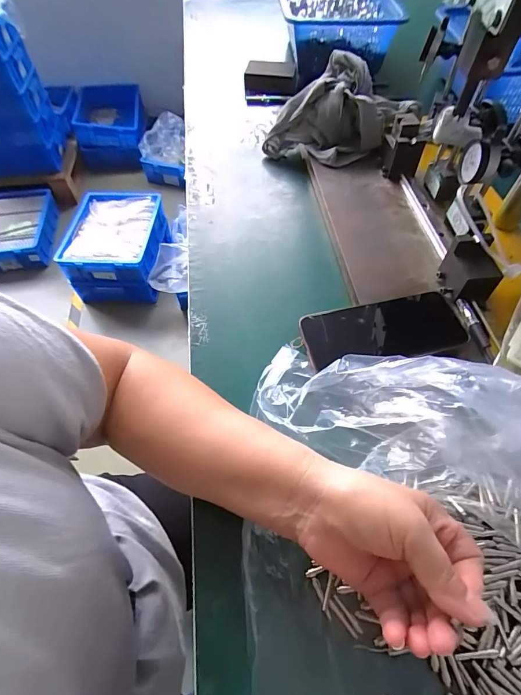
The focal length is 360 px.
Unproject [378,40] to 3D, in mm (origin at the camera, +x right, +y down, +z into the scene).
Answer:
(222, -564, 714)

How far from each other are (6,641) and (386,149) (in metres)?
0.633

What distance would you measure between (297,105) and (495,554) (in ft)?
2.042

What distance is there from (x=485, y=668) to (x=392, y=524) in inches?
5.51

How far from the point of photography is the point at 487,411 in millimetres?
291

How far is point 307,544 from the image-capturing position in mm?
223

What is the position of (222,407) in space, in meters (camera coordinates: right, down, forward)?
(-0.030, 0.049, 0.290)

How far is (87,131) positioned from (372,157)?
6.896 feet

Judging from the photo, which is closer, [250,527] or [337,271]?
[250,527]

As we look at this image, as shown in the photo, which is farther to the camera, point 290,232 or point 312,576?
point 290,232

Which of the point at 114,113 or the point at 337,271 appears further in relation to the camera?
the point at 114,113

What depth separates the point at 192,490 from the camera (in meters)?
0.278

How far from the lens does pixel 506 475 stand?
0.285 metres

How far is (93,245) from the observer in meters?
1.465

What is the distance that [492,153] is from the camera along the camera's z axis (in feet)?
1.167

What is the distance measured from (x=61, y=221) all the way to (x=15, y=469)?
201.6 centimetres

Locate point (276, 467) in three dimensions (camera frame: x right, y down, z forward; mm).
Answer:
(11, 82, 237)

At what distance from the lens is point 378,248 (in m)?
0.457

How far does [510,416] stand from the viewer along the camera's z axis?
0.288 metres

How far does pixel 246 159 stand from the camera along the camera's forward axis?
62.2cm

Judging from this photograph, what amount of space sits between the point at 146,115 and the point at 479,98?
2.488 m

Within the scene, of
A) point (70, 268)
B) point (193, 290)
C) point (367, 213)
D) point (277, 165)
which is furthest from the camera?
point (70, 268)

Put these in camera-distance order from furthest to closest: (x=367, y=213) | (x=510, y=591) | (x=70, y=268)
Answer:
(x=70, y=268) → (x=367, y=213) → (x=510, y=591)
